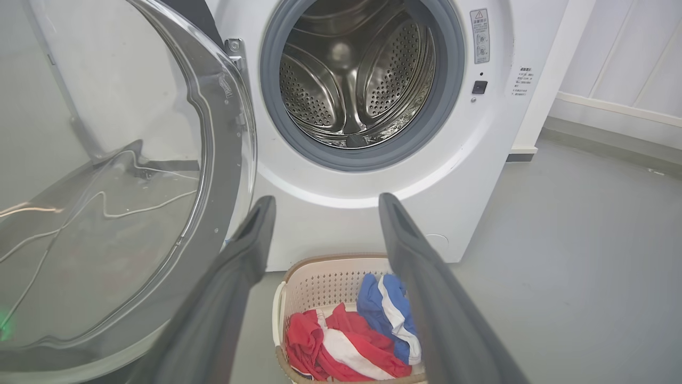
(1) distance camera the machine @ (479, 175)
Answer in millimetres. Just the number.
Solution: 537
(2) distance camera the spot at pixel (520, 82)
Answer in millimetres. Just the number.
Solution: 436
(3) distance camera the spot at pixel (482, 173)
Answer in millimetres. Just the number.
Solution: 535
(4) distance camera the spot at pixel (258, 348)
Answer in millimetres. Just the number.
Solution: 531
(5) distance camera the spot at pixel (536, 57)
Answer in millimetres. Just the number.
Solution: 413
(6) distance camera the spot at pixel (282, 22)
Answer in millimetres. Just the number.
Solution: 383
